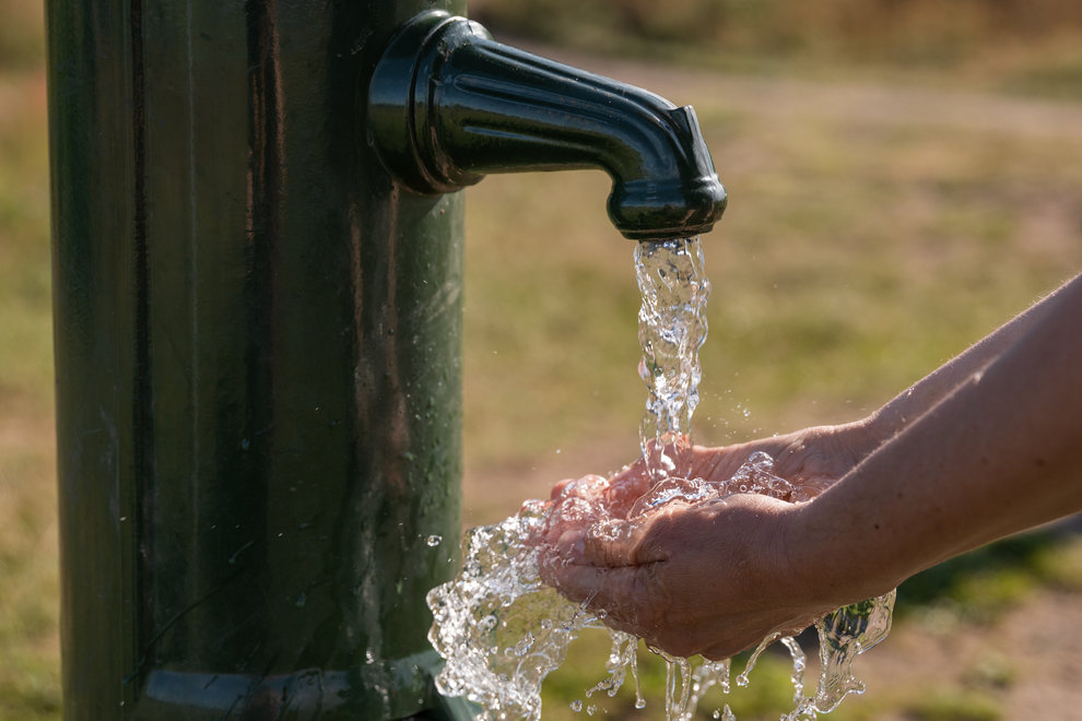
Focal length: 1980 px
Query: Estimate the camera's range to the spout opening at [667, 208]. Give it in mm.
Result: Approximately 1034 mm.
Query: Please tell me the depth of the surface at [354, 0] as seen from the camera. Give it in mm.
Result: It's roughly 1062 mm from the lens.
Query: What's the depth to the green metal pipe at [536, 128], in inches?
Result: That's 41.5 in.
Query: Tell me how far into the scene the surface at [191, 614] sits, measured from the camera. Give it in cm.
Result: 109.1 cm or so.
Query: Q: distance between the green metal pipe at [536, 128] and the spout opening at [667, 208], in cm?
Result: Close to 8.4 cm.
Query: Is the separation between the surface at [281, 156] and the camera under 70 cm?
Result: No.
